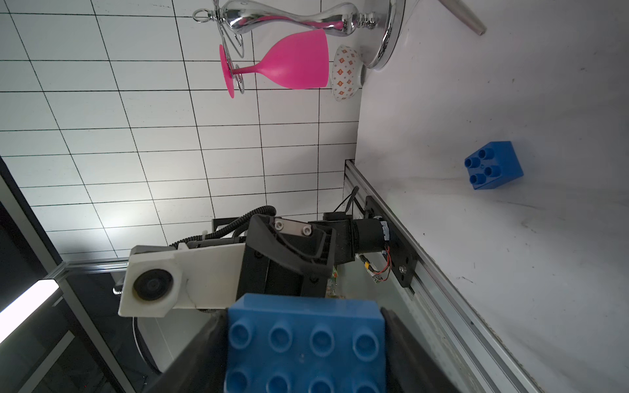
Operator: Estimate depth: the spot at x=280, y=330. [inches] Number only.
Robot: 3.1
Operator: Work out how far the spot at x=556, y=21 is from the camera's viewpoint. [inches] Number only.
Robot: 6.1
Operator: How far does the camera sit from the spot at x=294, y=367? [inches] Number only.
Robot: 3.0
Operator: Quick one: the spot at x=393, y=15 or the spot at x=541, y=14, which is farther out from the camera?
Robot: spot at x=393, y=15
